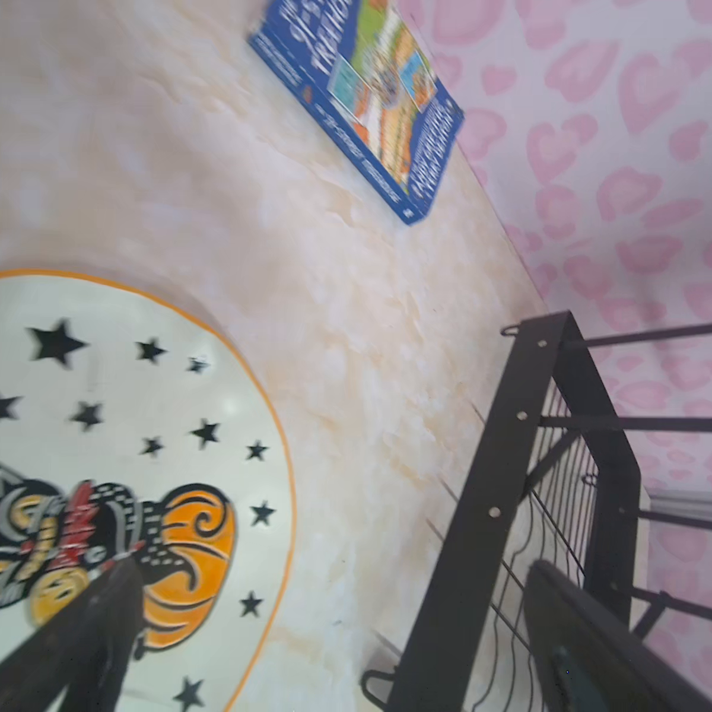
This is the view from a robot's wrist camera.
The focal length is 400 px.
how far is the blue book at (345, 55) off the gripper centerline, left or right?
Right: 1.9 centimetres
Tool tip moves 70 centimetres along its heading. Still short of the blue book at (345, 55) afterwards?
No
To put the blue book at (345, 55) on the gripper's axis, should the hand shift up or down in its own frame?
Up
